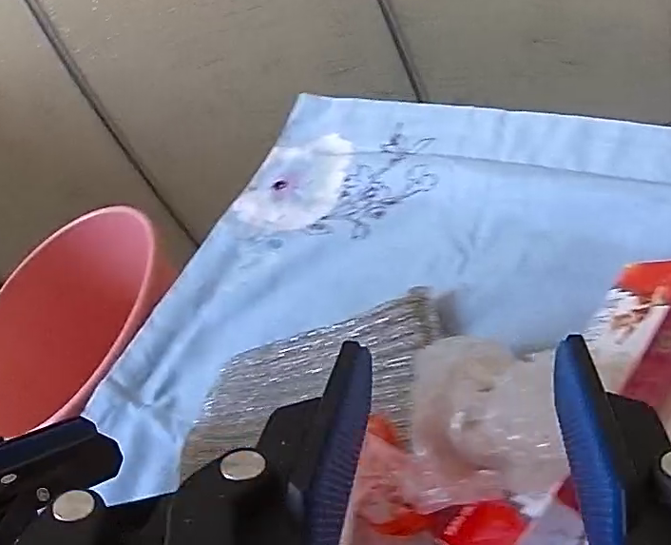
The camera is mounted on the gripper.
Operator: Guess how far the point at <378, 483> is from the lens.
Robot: About 19.9 centimeters.
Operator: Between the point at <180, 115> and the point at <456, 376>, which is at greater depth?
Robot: The point at <180, 115>.
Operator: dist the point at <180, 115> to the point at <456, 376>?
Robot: About 65.2 centimeters.
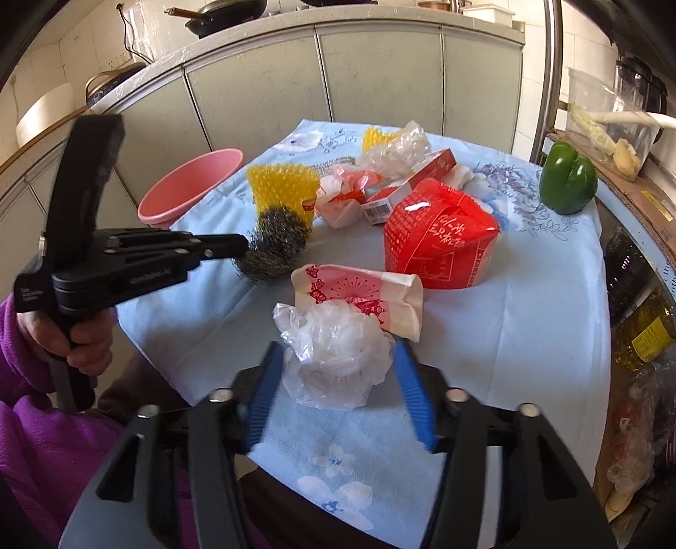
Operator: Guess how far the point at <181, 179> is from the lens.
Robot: About 46.2 centimeters.
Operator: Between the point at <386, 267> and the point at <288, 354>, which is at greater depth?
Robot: The point at <386, 267>.
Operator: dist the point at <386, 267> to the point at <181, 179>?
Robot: About 50.7 centimeters.
